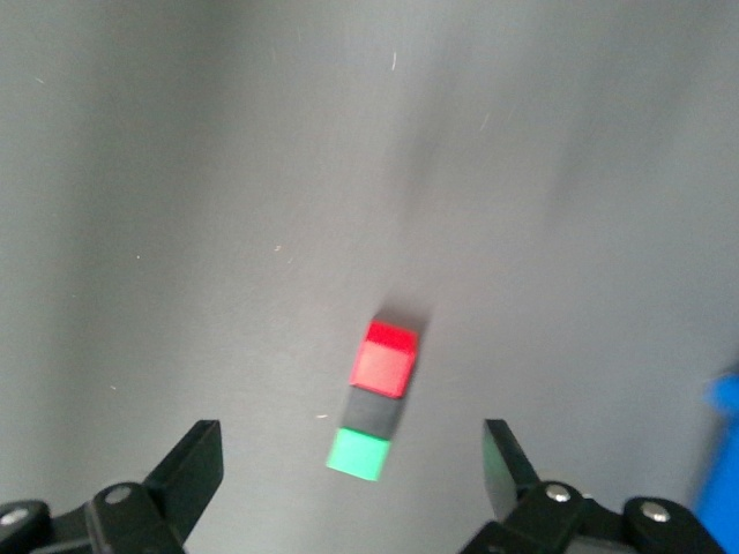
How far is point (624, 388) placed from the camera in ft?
1.069

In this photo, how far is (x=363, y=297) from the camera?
1.067 ft

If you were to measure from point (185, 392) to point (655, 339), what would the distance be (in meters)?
0.354

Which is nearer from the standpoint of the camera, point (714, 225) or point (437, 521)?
point (714, 225)

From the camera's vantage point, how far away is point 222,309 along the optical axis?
1.097 ft

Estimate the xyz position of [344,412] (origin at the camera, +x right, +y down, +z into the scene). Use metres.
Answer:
(-0.021, 0.102, 0.339)

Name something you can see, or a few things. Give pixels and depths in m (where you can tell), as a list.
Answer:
- bin (731, 427)
- red cube (385, 358): 0.302 m

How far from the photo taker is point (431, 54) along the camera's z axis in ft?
0.940

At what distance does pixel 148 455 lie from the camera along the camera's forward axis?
0.365 m

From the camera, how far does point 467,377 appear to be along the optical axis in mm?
333

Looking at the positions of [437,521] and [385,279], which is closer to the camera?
[385,279]

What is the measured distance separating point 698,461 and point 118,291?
0.448 m

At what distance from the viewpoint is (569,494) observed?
0.101 meters

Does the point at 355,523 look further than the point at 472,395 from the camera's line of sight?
Yes

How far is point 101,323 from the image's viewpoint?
0.342m

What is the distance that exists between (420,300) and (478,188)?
8.8 centimetres

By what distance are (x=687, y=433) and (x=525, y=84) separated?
27.8 centimetres

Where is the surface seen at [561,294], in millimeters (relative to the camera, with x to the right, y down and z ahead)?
(134, 11, 315)
